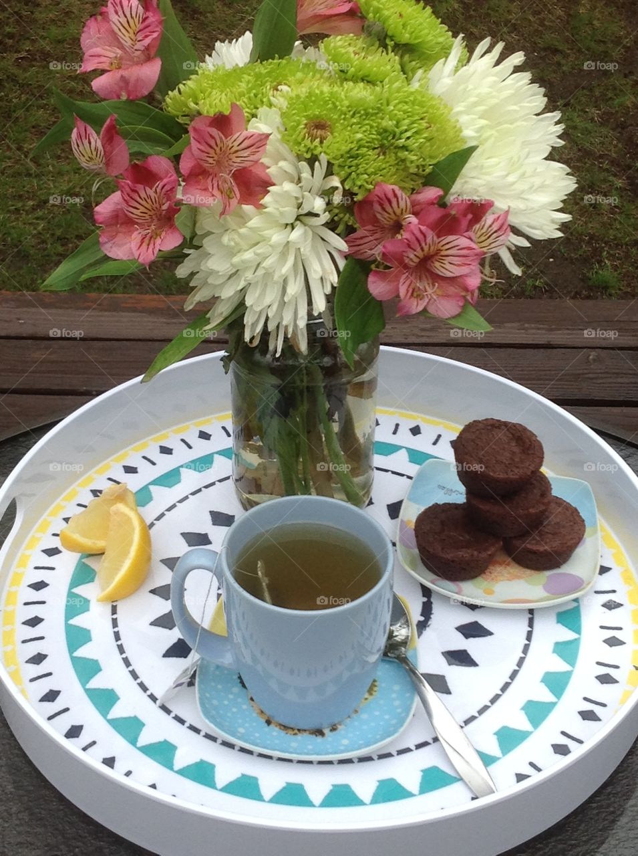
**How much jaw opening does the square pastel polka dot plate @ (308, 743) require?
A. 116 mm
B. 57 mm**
A. 116 mm

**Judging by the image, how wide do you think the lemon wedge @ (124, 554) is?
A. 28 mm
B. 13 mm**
A. 28 mm

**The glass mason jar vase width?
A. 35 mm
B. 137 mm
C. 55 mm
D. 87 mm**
D. 87 mm

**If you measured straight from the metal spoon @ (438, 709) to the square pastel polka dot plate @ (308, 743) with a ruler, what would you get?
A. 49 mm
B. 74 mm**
B. 74 mm

